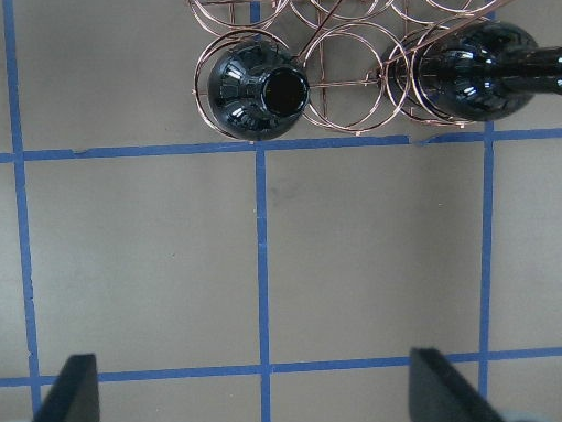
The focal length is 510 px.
If I'm the end effector, what's the offset to the bottle located at (257, 86) from my fingertips? Measure in mm. Just the number. Count right and up and forward as positive.

12, 95, 120

